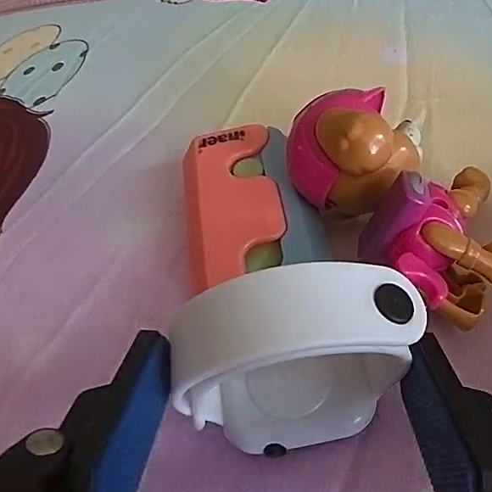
Query: What's the minimum gripper opening that fits around the white round gadget seen at (287, 355)? Measure in centimeters.
Result: 5.5 centimeters
Query: depth from camera for the white round gadget seen at (287, 355)
Measure in centimeters.
Result: 9.7 centimeters
